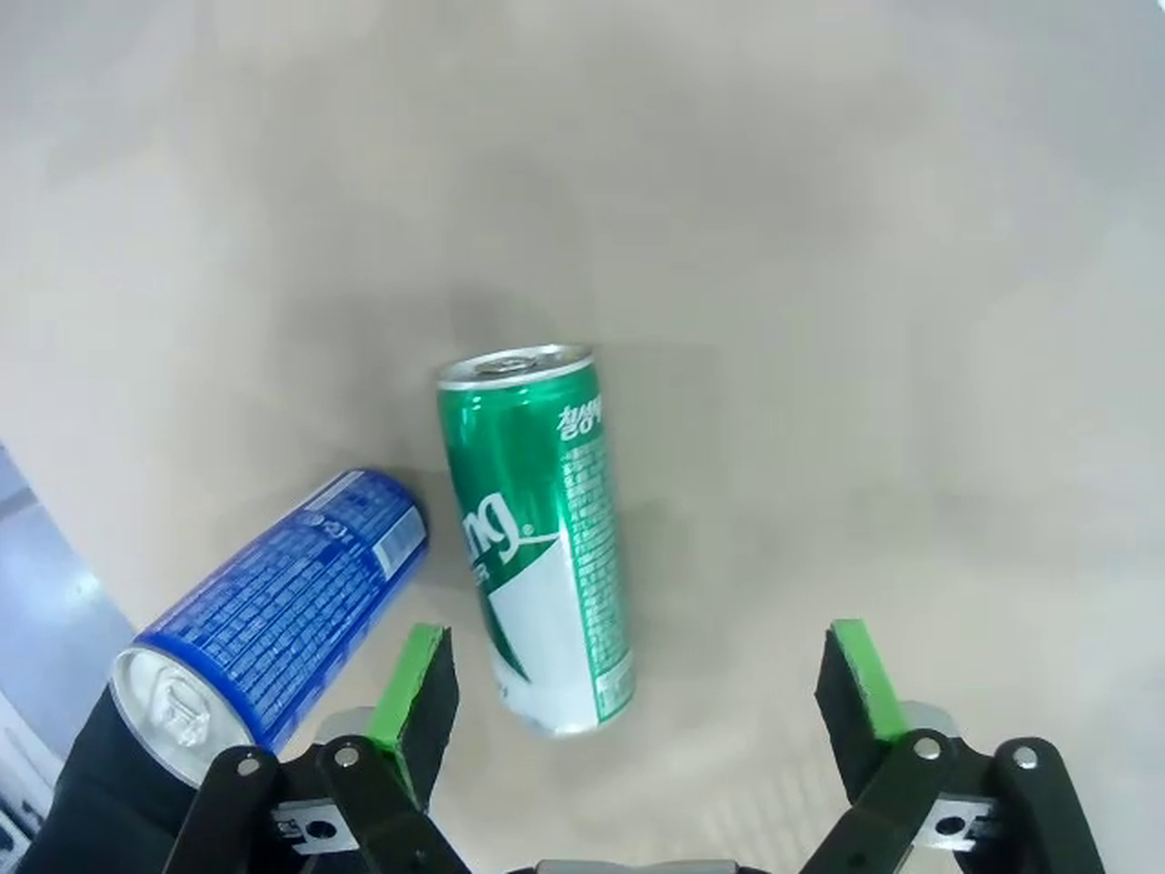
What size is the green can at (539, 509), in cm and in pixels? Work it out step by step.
Actual size: about 13.7 cm
Endpoints: (510, 349), (581, 731)
Size in pixels = sqrt((581 - 510)^2 + (731 - 349)^2) = 389 px
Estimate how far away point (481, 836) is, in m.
0.32
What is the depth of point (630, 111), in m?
0.20
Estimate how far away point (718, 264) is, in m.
0.21
